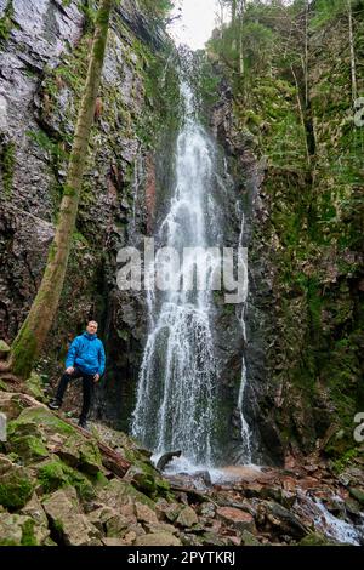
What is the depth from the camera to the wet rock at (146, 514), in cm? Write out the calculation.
Edges: (135, 502), (158, 522)
Physical size across the line of sight ≈ 30.7 cm
Size in pixels = √((158 - 135)² + (522 - 502)²) = 30 px
Focal length ≈ 390 px
Distance = focal length × physical size / size in pixels = 390 × 30.7 / 30 = 399.1 cm
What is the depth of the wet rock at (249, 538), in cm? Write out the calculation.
Edges: (241, 541), (259, 541)
Physical size across the line of sight ≈ 21.9 cm
Size in pixels = 259 - 241 = 18 px
Distance = focal length × physical size / size in pixels = 390 × 21.9 / 18 = 474.5 cm
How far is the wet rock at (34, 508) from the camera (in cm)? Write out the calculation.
Edges: (23, 507), (47, 525)
Physical size across the line of sight ≈ 21.7 cm
Size in pixels = √((47 - 23)² + (525 - 507)²) = 30 px
Distance = focal length × physical size / size in pixels = 390 × 21.7 / 30 = 282.1 cm
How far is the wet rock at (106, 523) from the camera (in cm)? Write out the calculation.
Edges: (97, 508), (122, 535)
Physical size across the line of sight ≈ 31.5 cm
Size in pixels = √((122 - 97)² + (535 - 508)²) = 37 px
Distance = focal length × physical size / size in pixels = 390 × 31.5 / 37 = 332.0 cm
